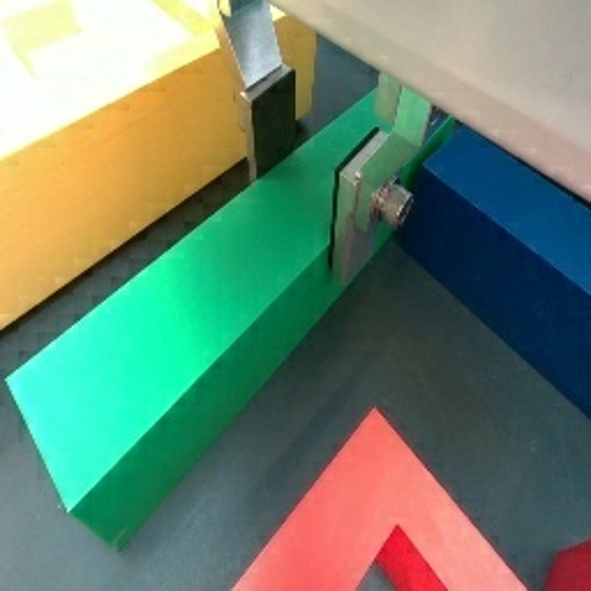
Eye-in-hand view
the blue bar @ column 520, row 257 observed depth = 138 millimetres
lens-to-surface at column 238, row 75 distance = 140 millimetres
the surface at column 160, row 232 z-depth = 176 millimetres
the surface at column 409, row 377 range from camera = 147 millimetres
larger camera distance the surface at column 358, row 282 or the surface at column 462, row 474 = the surface at column 358, row 282
